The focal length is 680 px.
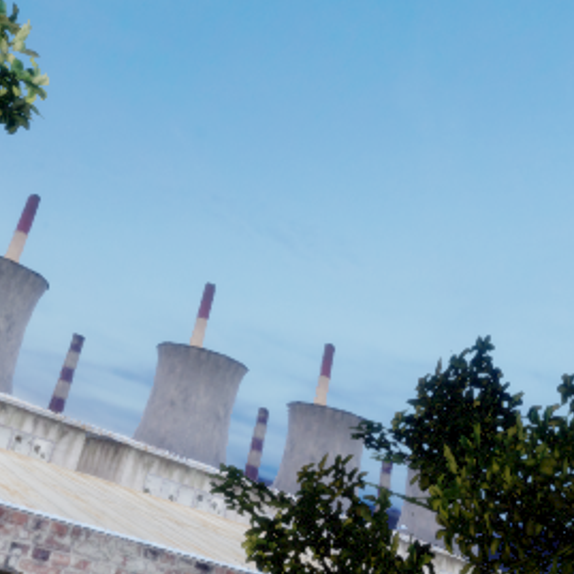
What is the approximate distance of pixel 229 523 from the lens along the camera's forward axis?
1765 centimetres

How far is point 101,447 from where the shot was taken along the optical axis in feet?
121

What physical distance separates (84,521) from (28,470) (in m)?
3.60

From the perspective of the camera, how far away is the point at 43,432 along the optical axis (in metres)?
31.8

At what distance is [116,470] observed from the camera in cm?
3508

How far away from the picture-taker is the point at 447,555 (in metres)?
51.1

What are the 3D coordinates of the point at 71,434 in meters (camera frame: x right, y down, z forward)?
(-10.75, 7.12, 32.81)

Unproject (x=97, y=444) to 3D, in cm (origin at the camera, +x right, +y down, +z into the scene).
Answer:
(-1076, 861, 3741)

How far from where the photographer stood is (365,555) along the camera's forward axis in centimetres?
772

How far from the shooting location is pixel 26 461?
13.9 meters

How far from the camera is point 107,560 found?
9.92 metres

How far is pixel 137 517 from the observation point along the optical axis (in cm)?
1240

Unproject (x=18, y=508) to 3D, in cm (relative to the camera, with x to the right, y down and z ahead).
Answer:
(-359, 290, 879)
